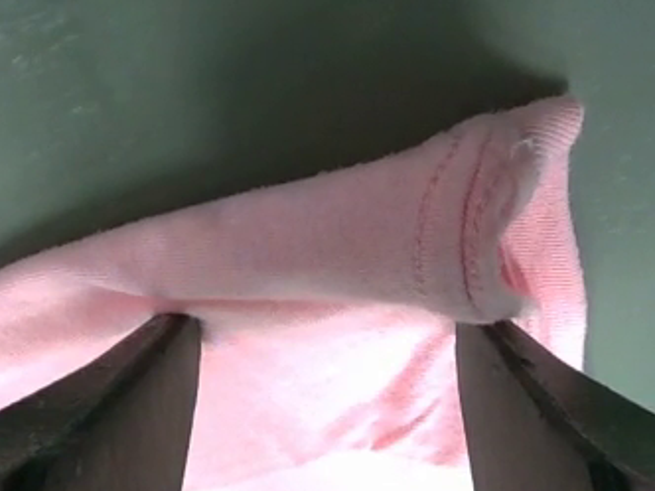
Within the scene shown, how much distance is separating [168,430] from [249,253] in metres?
0.030

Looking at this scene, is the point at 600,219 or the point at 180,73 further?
the point at 600,219

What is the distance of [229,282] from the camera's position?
0.131 m

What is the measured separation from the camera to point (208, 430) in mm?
169

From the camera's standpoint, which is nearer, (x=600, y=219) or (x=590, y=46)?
(x=590, y=46)

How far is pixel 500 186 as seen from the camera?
0.377ft

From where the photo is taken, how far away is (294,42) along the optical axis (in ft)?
0.354

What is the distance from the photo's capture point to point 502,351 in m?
0.114

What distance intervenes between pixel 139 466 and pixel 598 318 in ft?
0.315

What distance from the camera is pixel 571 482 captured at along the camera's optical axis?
0.260ft

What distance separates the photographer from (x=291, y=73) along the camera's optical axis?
4.41 inches

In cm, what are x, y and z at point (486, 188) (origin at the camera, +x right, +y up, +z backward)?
(2.4, 0.9, -11.5)

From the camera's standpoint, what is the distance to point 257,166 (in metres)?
0.125

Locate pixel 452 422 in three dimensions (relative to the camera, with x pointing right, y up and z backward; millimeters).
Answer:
(27, -38, -167)

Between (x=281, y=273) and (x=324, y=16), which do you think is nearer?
(x=324, y=16)

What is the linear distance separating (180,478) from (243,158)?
2.10 inches

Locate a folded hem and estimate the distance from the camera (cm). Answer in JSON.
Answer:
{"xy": [348, 241], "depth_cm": 12.2}

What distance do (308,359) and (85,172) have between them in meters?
0.056
